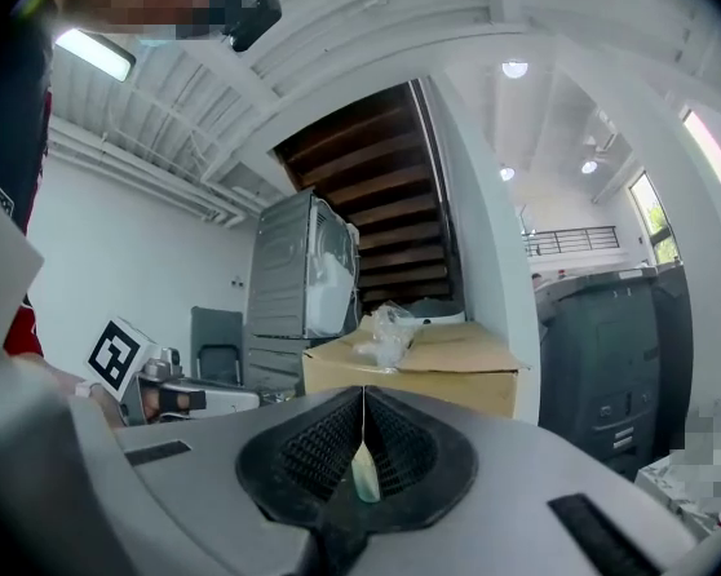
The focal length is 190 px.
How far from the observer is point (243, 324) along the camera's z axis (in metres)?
2.232

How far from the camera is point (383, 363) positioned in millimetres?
515

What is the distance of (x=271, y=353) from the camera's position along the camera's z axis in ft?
3.144

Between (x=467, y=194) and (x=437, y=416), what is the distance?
1097mm

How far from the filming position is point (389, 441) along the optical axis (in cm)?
7.5

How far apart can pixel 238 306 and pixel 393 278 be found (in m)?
2.023

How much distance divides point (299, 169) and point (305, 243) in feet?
3.907

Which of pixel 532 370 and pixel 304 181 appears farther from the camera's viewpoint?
pixel 304 181

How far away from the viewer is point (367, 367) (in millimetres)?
417

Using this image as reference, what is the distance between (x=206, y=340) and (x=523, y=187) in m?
6.199

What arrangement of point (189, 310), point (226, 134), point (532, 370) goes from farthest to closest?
point (189, 310)
point (226, 134)
point (532, 370)

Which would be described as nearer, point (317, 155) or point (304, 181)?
point (317, 155)

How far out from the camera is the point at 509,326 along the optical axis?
480mm

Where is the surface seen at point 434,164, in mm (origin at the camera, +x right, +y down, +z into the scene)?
(583, -989, 1343)

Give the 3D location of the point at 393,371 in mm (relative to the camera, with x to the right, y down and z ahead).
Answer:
(67, 172, 380)

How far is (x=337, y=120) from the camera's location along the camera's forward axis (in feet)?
4.392

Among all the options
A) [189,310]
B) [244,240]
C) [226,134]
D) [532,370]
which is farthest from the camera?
[244,240]

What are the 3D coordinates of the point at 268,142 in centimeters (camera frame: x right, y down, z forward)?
(-76.7, -118.3, 130.6)

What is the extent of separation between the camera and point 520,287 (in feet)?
1.589

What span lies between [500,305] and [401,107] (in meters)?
1.503

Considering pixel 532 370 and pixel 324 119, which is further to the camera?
pixel 324 119

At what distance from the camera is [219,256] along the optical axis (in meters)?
2.181

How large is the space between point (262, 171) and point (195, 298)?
1556mm
